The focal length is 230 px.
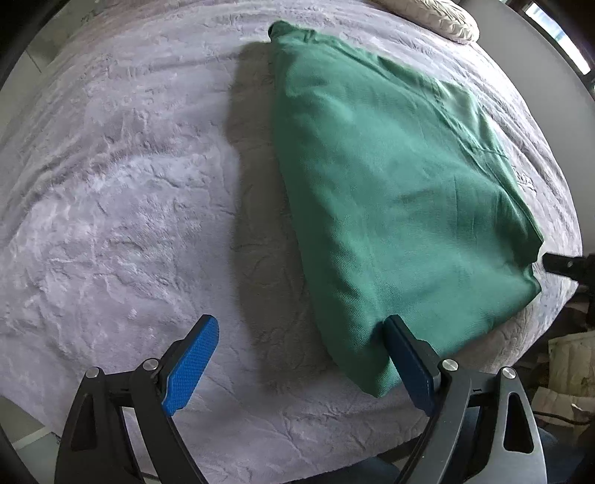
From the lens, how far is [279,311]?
15.7cm

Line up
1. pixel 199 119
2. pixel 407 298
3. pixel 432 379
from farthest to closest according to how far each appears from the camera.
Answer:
pixel 199 119
pixel 407 298
pixel 432 379

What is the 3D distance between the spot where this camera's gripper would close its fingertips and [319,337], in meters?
0.04

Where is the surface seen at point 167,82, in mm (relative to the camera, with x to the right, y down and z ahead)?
(-160, -207, 187)

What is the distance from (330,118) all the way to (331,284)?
11.5cm

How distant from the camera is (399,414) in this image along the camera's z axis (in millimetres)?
149

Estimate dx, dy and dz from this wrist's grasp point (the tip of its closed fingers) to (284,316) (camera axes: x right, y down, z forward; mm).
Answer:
(-10, 10, 26)

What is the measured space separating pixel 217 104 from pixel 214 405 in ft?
0.91

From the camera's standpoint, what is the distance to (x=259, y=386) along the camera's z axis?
0.14 metres

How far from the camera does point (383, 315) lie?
11.6cm

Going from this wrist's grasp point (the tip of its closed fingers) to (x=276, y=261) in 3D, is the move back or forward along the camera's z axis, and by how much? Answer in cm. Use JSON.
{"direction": "forward", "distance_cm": 3.2}

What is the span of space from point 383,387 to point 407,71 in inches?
12.17

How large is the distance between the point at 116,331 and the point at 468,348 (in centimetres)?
29.1

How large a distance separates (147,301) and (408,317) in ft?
0.60

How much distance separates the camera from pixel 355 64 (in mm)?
163

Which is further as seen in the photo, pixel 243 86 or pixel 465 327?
pixel 243 86

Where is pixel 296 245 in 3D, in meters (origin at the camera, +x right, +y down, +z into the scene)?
(-0.001, -0.005, 0.167)

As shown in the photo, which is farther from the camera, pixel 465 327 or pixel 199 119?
pixel 199 119

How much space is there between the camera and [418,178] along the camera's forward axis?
142 millimetres

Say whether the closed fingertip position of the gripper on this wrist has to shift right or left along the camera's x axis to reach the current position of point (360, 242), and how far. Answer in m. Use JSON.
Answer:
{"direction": "right", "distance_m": 0.034}

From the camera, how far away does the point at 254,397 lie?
14.3cm

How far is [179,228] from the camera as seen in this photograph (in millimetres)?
158

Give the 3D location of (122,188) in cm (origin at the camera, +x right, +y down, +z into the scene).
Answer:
(-16.2, -5.9, 15.8)

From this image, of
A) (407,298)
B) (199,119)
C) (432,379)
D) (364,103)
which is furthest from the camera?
(199,119)

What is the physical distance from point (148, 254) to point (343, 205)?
0.15 m

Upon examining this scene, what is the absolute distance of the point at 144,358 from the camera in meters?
0.14

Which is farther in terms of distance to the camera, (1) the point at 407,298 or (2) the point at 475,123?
(2) the point at 475,123
